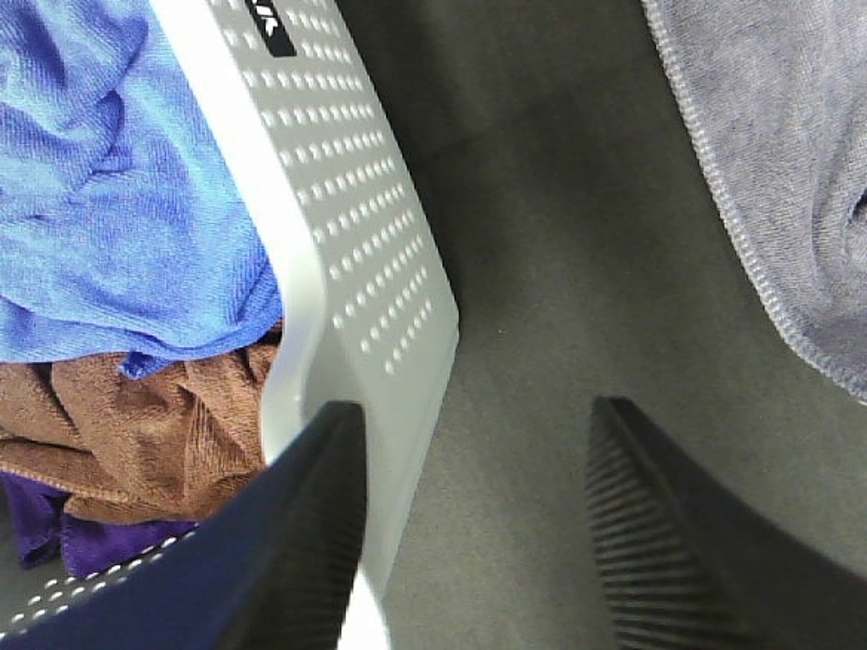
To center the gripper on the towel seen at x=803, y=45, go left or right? Right
